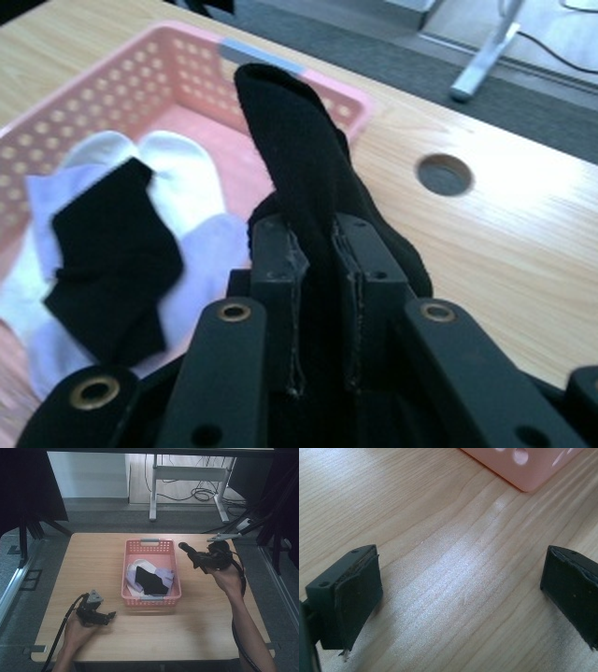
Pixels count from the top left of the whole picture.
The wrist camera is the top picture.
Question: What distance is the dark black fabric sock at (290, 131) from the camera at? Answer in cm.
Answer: ~10.1 centimeters

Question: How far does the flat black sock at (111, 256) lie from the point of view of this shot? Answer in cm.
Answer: ~27.4 centimeters

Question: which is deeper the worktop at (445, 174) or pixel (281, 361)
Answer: the worktop at (445, 174)

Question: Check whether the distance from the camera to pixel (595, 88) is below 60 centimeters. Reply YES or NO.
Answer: NO

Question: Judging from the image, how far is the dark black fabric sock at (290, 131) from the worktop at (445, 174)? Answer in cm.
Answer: ~30.9 centimeters

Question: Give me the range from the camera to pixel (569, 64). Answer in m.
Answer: ~1.454 meters

